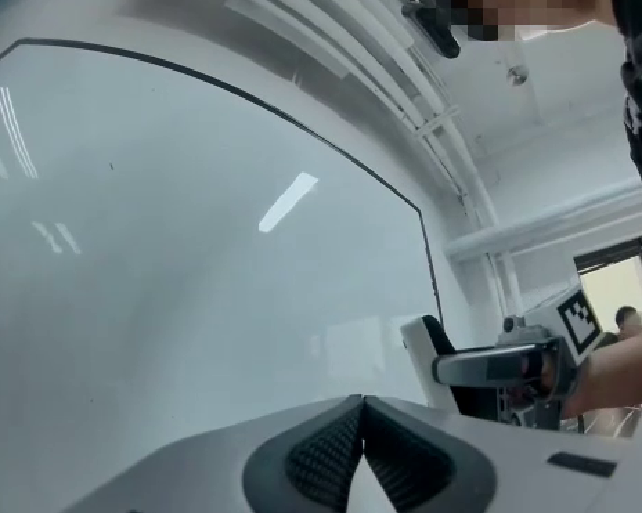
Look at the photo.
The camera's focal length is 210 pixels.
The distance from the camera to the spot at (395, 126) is 2040 millimeters.
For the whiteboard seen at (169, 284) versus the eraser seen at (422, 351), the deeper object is the whiteboard.
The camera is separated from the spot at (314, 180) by 426 millimeters.
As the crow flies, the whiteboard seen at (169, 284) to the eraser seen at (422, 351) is 264 millimeters.
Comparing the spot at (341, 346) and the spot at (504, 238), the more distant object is the spot at (504, 238).
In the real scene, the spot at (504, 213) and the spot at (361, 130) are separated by 1601 millimeters, point to point.
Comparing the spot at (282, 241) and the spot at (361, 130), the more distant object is the spot at (361, 130).
